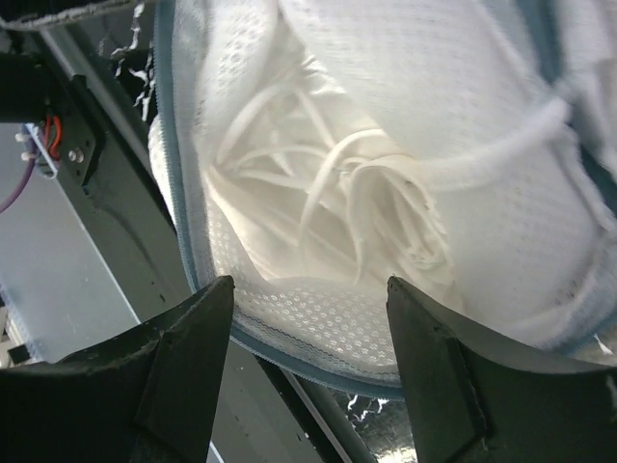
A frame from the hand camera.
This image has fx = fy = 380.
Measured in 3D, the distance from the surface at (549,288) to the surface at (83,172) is 15 inches.
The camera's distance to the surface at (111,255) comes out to 15 inches.
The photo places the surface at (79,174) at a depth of 14 inches.
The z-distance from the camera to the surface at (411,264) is 6 inches.
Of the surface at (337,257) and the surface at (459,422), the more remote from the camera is the surface at (337,257).
